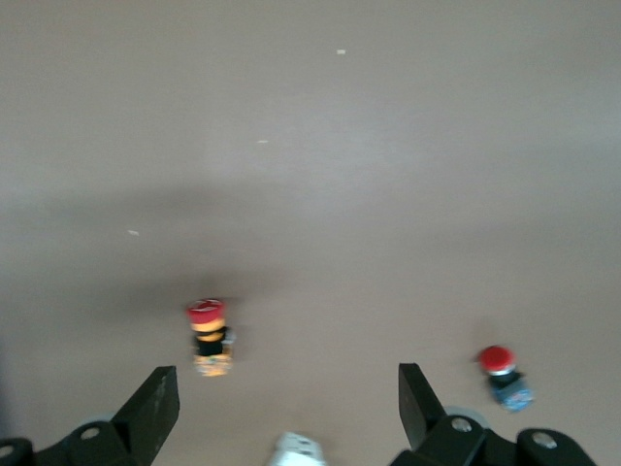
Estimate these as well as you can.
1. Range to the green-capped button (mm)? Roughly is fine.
Green-capped button not visible.
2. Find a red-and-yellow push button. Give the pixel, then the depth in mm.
column 209, row 336, 399 mm
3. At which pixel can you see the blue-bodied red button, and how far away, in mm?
column 505, row 375, 458 mm
